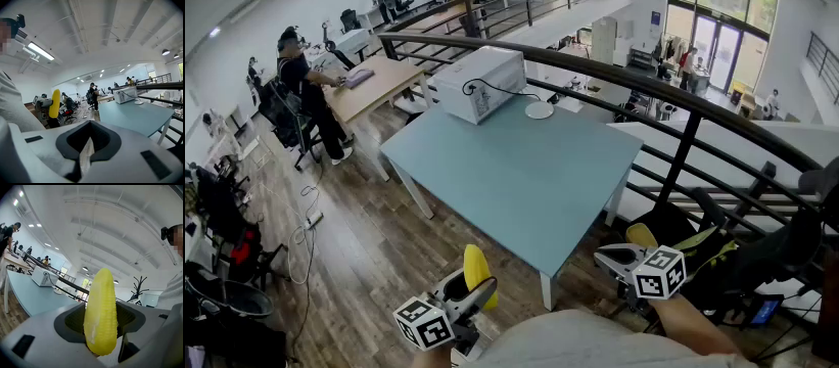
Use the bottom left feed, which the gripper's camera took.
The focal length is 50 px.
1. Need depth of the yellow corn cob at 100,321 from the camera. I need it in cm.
That's 6.4 cm.
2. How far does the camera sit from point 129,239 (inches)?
Its depth is about 71.5 in.
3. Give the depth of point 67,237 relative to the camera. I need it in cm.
Somewhere near 270.6 cm.
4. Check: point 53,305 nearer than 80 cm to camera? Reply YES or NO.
YES
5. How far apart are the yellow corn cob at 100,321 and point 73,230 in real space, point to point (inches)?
Straight line: 155.6 in.
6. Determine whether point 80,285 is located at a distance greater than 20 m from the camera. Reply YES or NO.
NO
